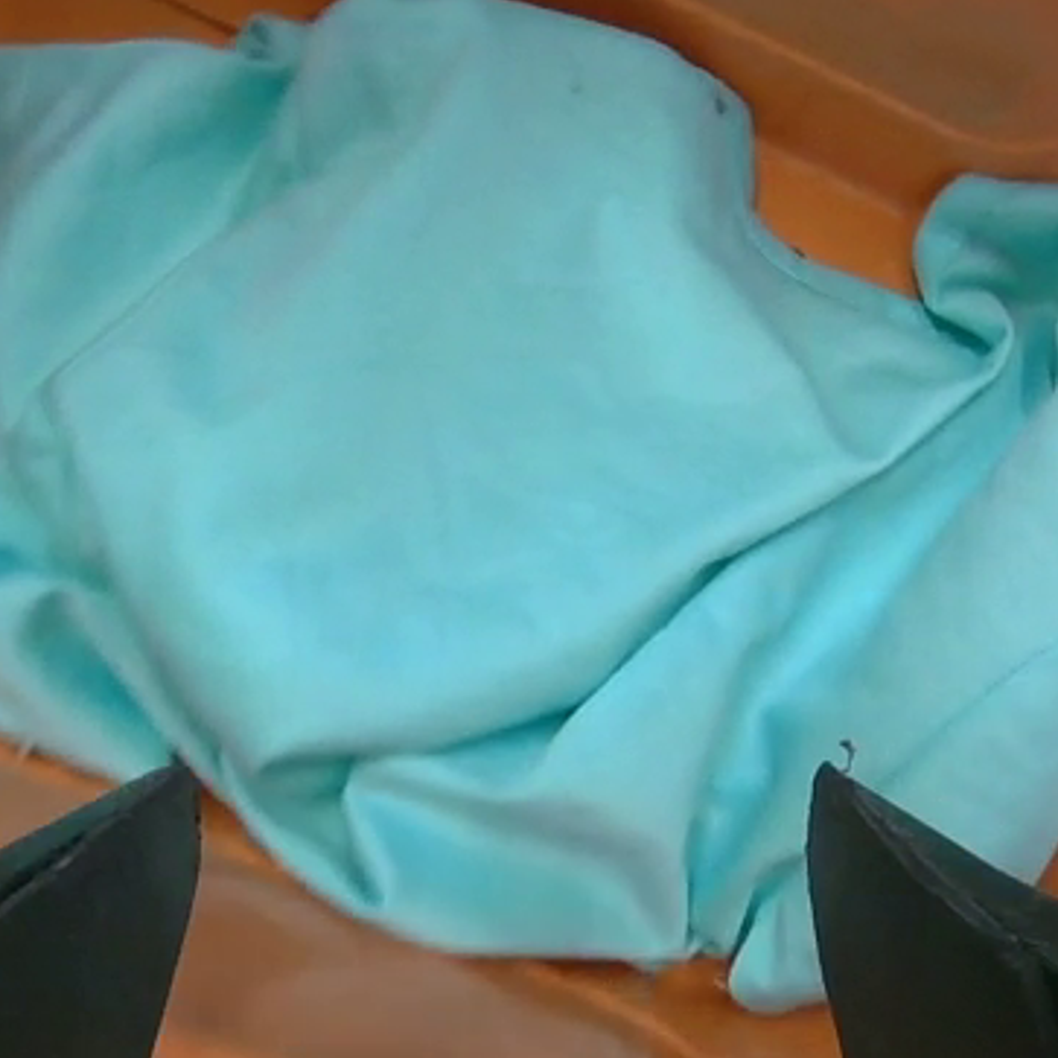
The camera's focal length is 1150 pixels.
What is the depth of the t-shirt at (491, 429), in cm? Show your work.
Real span ≈ 23.5 cm
Edge pixels: (331, 903), (625, 33)
Span in the image = √((625 - 331)² + (903 - 33)²) = 918 px
Depth = focal length × real span / span in the image = 1150 × 23.5 / 918 = 29.4 cm
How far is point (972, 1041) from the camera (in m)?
0.091
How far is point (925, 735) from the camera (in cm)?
27.7
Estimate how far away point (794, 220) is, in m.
0.343
